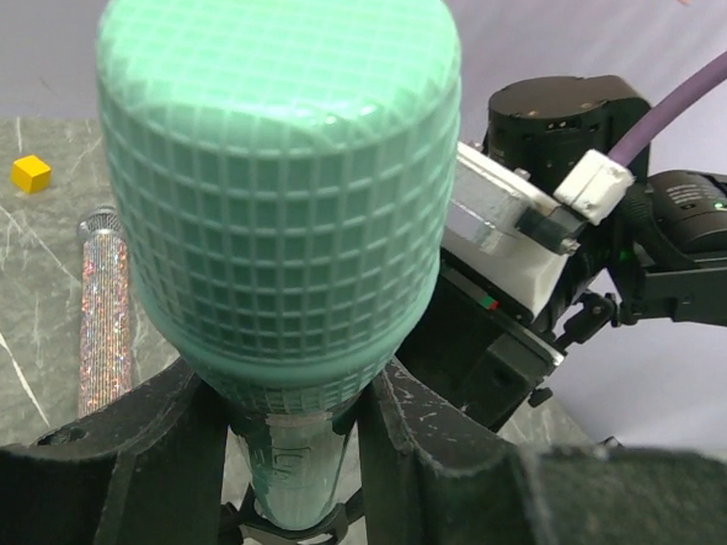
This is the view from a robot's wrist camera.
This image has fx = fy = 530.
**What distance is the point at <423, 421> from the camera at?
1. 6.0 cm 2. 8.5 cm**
2

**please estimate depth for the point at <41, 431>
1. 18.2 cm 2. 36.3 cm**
2

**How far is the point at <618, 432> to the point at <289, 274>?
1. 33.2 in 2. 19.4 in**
1

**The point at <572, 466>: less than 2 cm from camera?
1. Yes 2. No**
2

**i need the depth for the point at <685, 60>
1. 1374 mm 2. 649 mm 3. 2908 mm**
2

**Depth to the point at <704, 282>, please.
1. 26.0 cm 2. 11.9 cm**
1

